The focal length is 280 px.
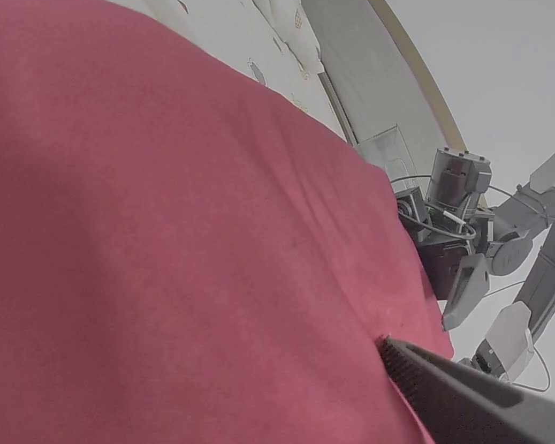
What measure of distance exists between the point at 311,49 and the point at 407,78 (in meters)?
0.510

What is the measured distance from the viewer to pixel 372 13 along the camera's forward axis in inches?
36.80

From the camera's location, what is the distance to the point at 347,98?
1.019m

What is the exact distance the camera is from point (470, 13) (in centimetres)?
90.8

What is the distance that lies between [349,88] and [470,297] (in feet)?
3.409

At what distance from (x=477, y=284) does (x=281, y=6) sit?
60.1cm

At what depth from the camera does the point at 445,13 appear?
0.950m

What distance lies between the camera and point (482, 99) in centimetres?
94.6

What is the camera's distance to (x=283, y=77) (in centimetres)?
43.6

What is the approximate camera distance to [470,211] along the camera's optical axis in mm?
251

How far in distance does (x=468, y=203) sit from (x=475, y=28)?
125.4cm

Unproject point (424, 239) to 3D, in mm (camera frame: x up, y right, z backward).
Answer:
(-15, 124, -222)

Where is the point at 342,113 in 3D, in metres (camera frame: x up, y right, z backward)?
(0.418, 0.259, -1.031)

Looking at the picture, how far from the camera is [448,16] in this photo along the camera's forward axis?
3.106 feet

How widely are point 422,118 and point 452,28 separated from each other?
51.6 cm

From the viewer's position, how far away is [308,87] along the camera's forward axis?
634 millimetres

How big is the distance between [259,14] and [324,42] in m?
0.693

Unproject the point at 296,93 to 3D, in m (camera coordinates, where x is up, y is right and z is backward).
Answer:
(0.231, 0.037, -0.477)
